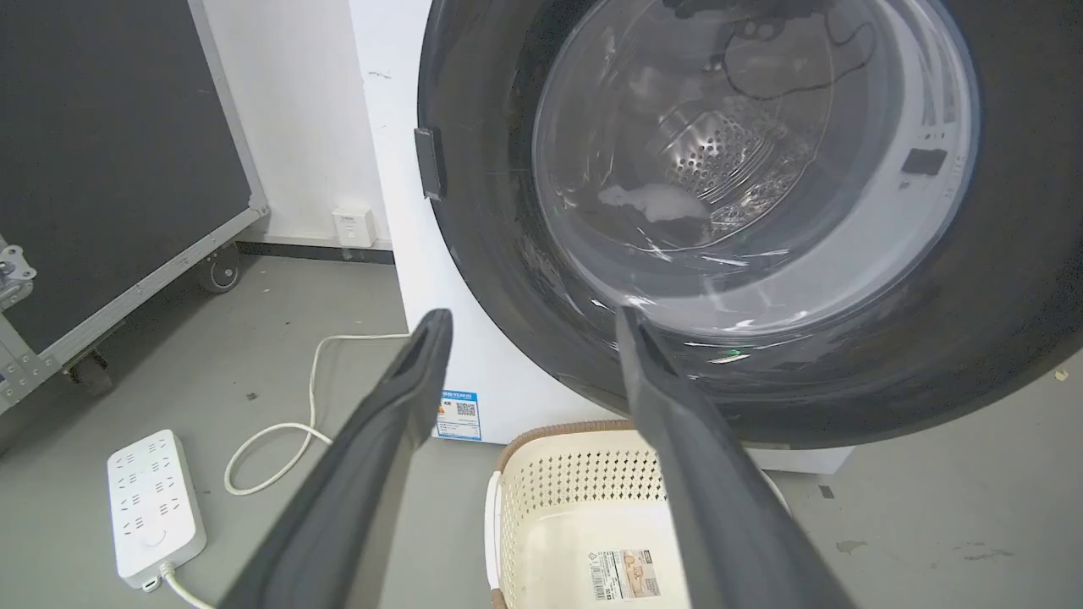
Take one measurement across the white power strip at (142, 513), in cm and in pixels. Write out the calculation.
Actual size ≈ 11.0 cm
Edge pixels: (112, 522), (195, 500)
Size in the image = √((195 - 112)² + (522 - 500)²) = 86 px
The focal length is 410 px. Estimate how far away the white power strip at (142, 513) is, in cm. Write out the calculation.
Depth = focal length · actual size / size in the image = 410 · 11.0 / 86 = 52.4 cm
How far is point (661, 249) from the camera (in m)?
0.45
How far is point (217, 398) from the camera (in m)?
0.76
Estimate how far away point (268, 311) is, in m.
0.98
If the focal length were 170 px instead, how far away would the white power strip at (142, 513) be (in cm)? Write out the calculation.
Depth = focal length · actual size / size in the image = 170 · 11.0 / 86 = 21.7 cm
